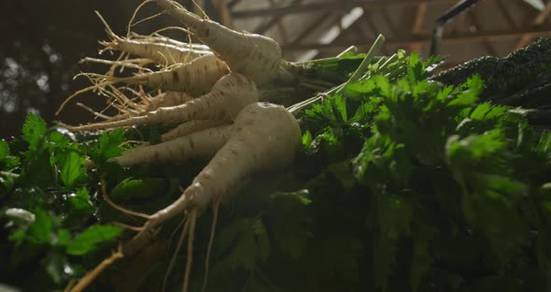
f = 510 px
Q: Roughly how far is the white parsnip root at column 197, row 108 from the serrated green leaf at column 137, row 189 in the actual scene (centimeters)? A rough figure will do. Use a full sentence.
A: The white parsnip root at column 197, row 108 and the serrated green leaf at column 137, row 189 are 11 cm apart.
Q: Work out which of the white parsnip root at column 197, row 108 and the serrated green leaf at column 137, row 189 is closer to the camera. Use a full sentence.
A: Between the white parsnip root at column 197, row 108 and the serrated green leaf at column 137, row 189, the one closer to the camera is the serrated green leaf.
